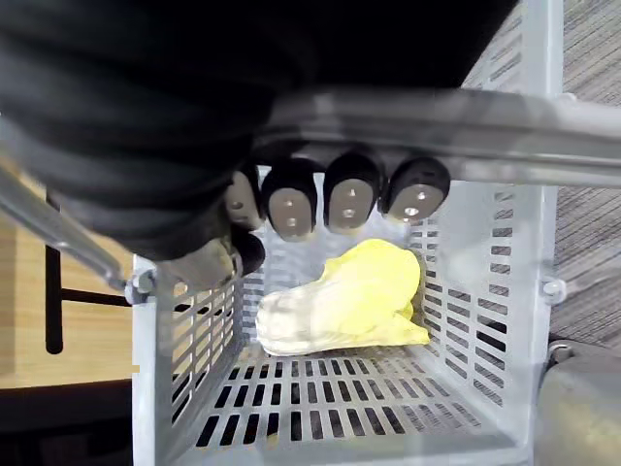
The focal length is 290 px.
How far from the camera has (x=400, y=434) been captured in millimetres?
212

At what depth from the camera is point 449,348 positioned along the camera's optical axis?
0.279 m

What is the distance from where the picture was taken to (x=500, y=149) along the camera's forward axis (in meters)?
0.078

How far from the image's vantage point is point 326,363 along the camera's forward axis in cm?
29.6

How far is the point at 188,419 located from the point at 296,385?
0.094 meters

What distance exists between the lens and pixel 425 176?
0.262ft

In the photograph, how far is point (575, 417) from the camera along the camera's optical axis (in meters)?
0.142

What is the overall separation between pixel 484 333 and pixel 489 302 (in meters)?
0.026

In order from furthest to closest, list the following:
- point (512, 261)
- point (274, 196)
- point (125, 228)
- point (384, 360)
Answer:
point (384, 360) → point (512, 261) → point (274, 196) → point (125, 228)

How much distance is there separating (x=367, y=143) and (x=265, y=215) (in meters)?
0.039

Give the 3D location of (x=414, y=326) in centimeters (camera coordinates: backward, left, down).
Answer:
(-31.0, -11.9, 8.7)

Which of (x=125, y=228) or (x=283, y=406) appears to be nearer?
(x=125, y=228)

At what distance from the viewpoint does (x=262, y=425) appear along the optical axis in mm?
217

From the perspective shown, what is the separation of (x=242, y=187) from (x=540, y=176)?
0.092 meters

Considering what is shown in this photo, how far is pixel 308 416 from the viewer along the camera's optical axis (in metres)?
0.228

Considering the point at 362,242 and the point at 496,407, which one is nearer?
the point at 496,407

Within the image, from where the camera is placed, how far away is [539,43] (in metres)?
0.171

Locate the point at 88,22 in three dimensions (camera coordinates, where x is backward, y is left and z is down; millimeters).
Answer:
(-36, 26, -27)

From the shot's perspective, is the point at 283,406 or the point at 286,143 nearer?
the point at 286,143

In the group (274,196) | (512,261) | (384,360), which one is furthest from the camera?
(384,360)

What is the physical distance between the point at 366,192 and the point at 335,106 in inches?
1.01

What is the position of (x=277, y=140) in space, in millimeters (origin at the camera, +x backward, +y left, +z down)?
(-77, 7, -27)
